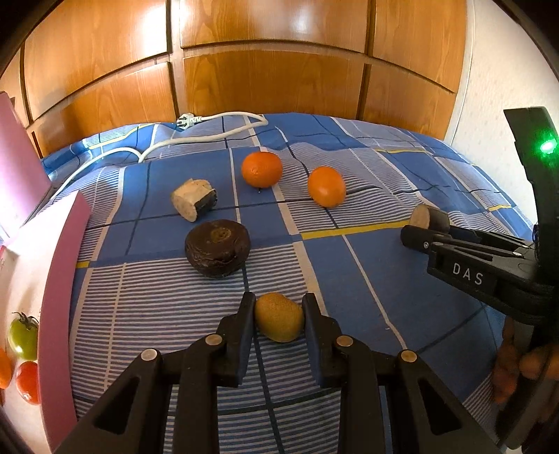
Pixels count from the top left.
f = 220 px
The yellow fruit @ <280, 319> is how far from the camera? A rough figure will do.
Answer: 10cm
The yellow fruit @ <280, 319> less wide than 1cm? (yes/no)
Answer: no
